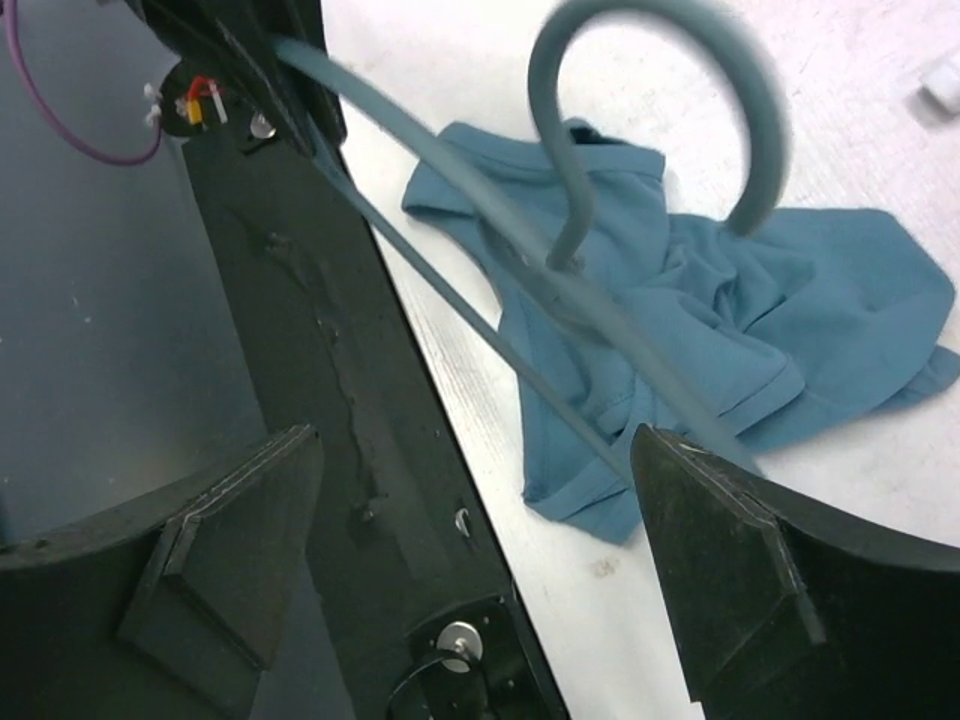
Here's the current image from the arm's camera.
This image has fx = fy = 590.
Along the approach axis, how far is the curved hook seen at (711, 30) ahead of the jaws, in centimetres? 1.6
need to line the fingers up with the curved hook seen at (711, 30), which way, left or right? right
